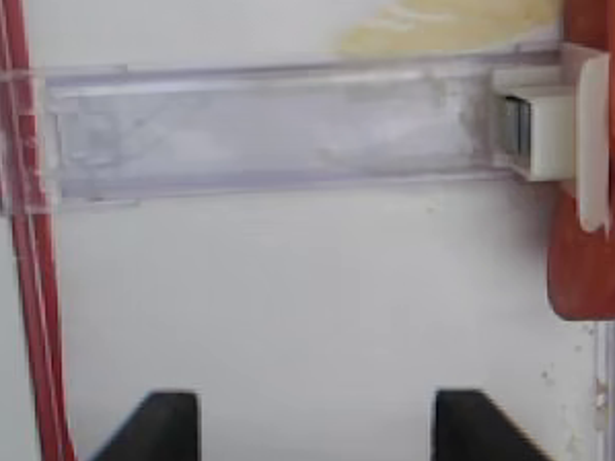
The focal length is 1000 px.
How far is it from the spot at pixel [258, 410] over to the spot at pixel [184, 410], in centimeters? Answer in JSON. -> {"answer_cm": 18.3}
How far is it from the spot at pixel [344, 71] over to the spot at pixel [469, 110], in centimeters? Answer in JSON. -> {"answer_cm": 3.6}
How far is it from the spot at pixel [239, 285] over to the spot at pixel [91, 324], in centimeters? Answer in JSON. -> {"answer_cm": 4.4}
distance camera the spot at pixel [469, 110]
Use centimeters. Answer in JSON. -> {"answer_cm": 27.4}
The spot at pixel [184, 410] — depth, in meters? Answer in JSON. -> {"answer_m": 0.116}
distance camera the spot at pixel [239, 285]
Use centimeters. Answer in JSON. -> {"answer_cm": 28.6}
